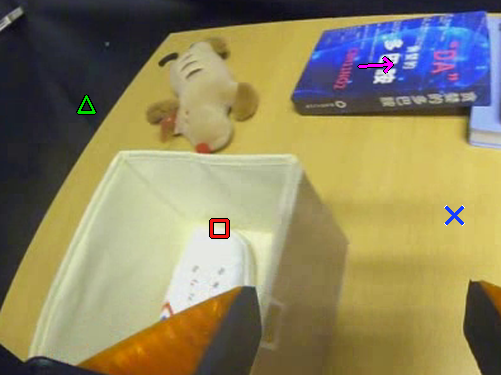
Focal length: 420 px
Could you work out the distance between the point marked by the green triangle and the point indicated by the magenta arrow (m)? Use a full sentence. The vector from the point marked by the green triangle to the point indicated by the magenta arrow has a length of 0.912 metres.
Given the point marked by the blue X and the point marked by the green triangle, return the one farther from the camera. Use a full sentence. Depth comparison of the point marked by the blue X and the point marked by the green triangle: the farther is the point marked by the green triangle.
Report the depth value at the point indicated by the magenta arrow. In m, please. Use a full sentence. In this image, the depth of the point indicated by the magenta arrow is roughly 0.496 metres.
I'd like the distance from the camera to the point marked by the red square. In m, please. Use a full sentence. From the lens, the point marked by the red square is about 0.483 metres away.
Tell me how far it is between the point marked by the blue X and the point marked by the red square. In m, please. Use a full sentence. Taking depth into account, the point marked by the blue X and the point marked by the red square are 0.264 metres apart.
